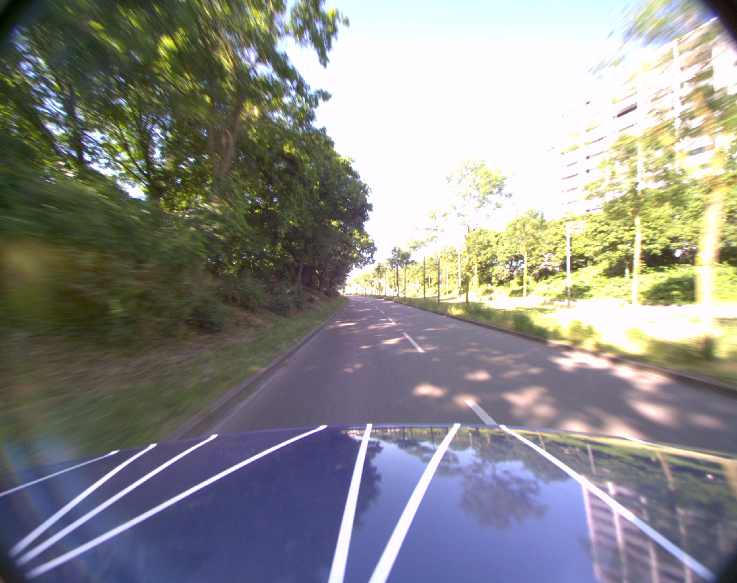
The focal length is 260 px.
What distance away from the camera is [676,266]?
79.0 feet

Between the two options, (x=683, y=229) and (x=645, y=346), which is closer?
(x=645, y=346)

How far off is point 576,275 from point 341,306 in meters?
31.1

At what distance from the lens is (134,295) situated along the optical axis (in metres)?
4.14

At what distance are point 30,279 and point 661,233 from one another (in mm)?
37014

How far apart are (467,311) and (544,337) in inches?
275

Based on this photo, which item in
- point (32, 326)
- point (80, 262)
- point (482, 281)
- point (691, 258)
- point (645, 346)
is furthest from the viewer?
point (482, 281)

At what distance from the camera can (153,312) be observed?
4.63 meters

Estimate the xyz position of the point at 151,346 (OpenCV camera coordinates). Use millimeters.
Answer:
(-4265, 1026, 5065)

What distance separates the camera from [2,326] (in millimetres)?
3859

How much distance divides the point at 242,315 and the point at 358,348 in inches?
190

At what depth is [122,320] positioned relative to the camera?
4.21 meters

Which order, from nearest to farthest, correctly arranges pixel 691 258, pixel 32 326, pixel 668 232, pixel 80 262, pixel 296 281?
pixel 80 262
pixel 32 326
pixel 296 281
pixel 668 232
pixel 691 258

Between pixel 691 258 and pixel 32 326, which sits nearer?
pixel 32 326

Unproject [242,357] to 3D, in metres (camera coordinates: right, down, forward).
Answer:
(-2.87, 1.40, 5.81)

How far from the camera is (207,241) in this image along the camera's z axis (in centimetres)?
627

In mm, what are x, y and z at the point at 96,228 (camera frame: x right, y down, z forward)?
(-4268, -1033, 4044)

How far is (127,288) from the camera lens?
166 inches

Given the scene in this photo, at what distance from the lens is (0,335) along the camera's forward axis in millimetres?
3734

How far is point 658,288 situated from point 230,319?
1270 inches

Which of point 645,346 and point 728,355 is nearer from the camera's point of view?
point 728,355

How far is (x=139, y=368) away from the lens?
4337 mm

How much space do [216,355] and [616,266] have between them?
139 ft
